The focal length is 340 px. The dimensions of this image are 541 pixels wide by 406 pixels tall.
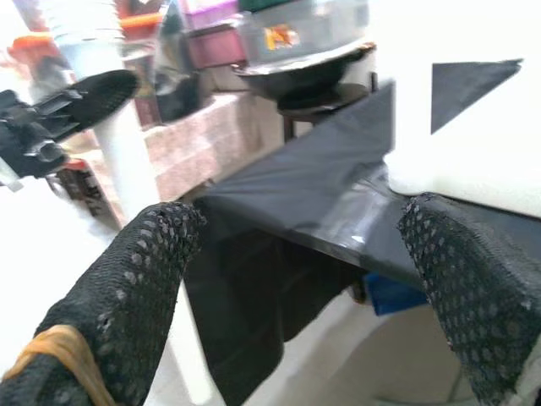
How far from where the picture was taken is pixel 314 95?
3.108 feet

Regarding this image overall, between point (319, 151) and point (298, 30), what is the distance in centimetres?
50.1

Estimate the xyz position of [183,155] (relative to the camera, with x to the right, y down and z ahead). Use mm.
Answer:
(-261, -135, 1029)

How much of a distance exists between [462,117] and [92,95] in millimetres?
460

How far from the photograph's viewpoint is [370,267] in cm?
30.6

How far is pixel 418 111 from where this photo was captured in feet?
1.150

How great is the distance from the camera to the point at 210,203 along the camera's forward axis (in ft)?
1.570

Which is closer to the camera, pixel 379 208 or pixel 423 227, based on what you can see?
pixel 423 227

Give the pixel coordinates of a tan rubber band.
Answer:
(51, 346)

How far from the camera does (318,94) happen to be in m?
0.951

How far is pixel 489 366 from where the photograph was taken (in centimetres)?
6.5

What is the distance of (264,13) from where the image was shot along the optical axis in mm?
895

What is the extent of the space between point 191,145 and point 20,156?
80.9cm

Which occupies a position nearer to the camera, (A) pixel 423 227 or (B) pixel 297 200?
(A) pixel 423 227

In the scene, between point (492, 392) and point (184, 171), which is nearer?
point (492, 392)

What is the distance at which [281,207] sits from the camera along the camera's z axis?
0.400m

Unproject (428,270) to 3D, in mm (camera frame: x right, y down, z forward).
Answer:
(39, 17, 85)

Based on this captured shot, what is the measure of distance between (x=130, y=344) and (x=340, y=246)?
0.273 m
